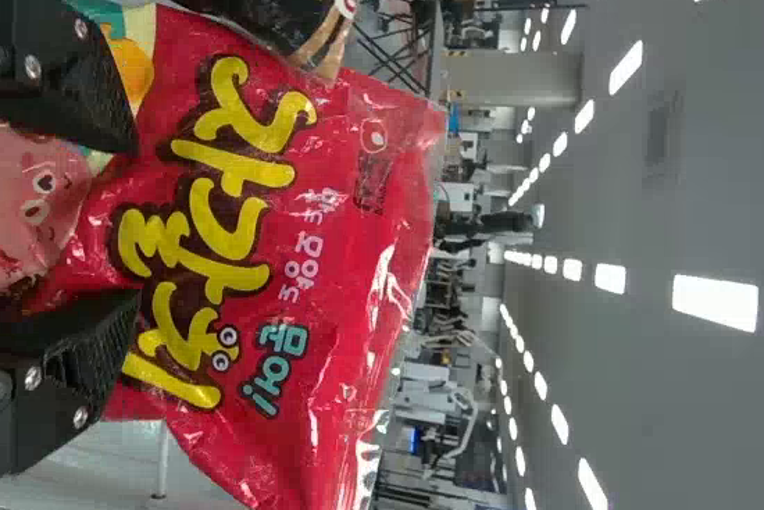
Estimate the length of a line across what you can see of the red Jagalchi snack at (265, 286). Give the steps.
True size ≈ 11.7 cm
Edges: (79, 220), (398, 334)
Size in pixels = √((398 - 79)² + (334 - 220)²) = 339 px
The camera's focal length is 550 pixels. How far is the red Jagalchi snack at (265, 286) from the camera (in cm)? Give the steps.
Distance from the camera = focal length · true size / size in pixels = 550 · 11.7 / 339 = 19.0 cm
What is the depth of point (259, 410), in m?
0.18
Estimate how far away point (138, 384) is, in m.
0.18
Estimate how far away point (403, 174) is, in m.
0.19
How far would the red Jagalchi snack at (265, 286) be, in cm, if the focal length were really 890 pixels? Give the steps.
Distance from the camera = focal length · true size / size in pixels = 890 · 11.7 / 339 = 30.7 cm
